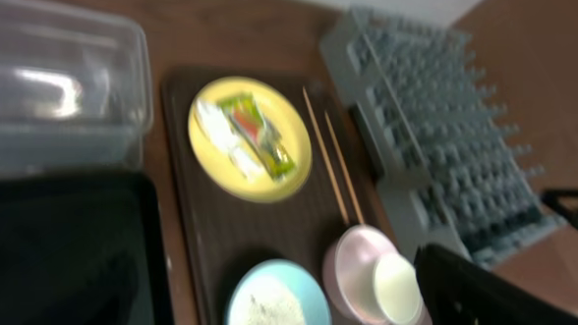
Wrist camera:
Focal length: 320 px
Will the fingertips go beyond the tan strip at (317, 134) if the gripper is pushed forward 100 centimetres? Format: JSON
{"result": true}

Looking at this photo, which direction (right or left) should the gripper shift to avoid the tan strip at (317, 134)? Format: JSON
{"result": "left"}

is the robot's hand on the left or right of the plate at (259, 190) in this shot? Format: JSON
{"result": "right"}

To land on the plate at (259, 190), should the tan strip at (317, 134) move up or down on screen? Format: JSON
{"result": "down"}

